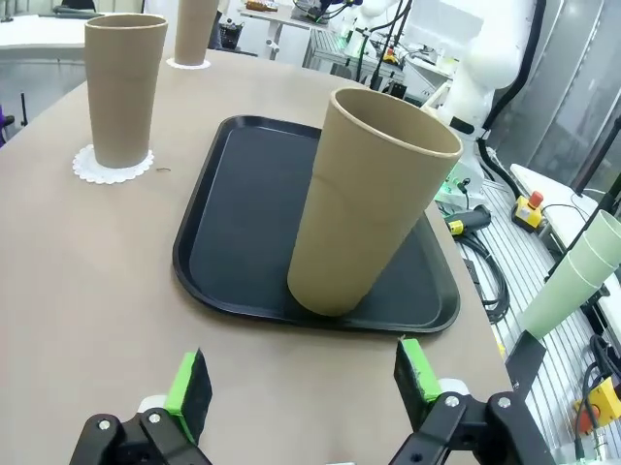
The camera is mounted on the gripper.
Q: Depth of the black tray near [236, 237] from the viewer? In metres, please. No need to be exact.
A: 0.31 metres.
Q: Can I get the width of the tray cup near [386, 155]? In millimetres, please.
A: 71 millimetres.
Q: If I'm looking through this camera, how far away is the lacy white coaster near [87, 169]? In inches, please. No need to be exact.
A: 13 inches.
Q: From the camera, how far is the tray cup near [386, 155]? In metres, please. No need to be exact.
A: 0.16 metres.
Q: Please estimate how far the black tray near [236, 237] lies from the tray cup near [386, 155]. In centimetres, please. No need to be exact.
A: 18 centimetres.
